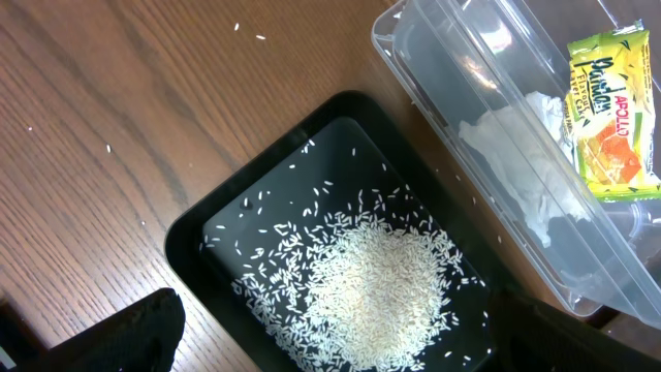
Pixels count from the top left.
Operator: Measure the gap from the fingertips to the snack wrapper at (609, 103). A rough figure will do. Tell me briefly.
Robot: The straight-line distance between the gripper tips and the snack wrapper at (609, 103) is 11 in.
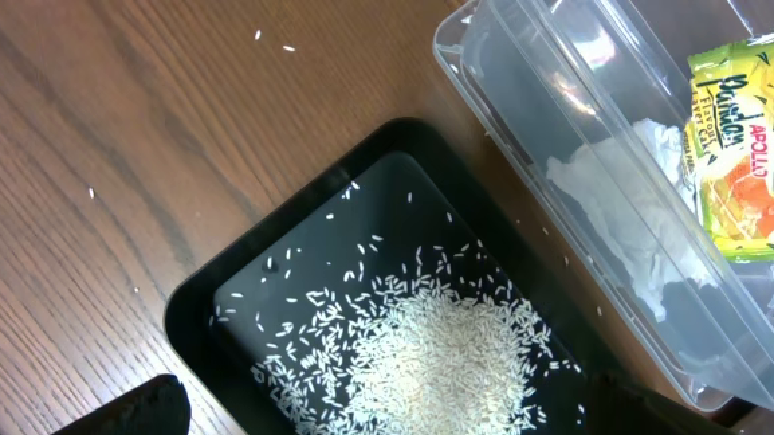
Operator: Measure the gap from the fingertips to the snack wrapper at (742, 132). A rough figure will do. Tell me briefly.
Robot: The straight-line distance between the gripper tips and the snack wrapper at (742, 132) is 11 in.
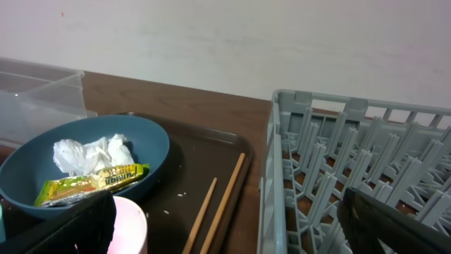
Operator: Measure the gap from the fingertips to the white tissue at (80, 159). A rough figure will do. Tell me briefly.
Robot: The straight-line distance between the gripper tips and the white tissue at (80, 159) is 12 in.
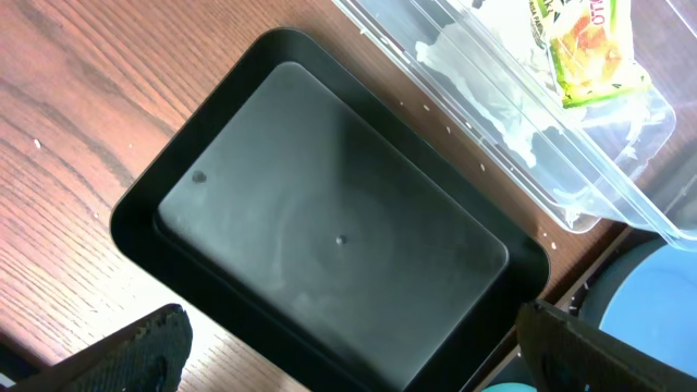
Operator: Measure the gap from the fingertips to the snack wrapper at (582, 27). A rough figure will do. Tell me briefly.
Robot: The straight-line distance between the gripper tips and the snack wrapper at (582, 27) is 10 in.
